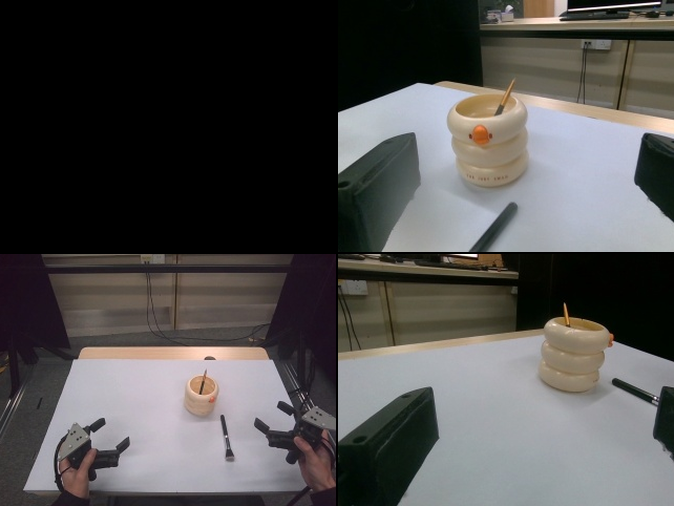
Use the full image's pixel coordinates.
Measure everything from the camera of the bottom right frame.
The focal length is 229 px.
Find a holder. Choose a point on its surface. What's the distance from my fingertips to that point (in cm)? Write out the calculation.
Where the fingertips would meet: at (540, 395), depth ≈ 11.4 cm
Holder: at (572, 353), depth ≈ 33.2 cm
Ahead = object depth − fingertip depth = 33.2 − 11.4 = 21.8 cm
Right of the fingertips ≈ 6.4 cm
Down from the fingertips ≈ -4.7 cm
Straight-line distance = √(ahead² + right² + down²) = √(21.8² + 6.4² + (-4.7)²) = 23.2 cm
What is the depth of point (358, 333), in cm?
127.2
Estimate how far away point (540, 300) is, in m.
1.529
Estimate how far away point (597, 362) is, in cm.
34.3
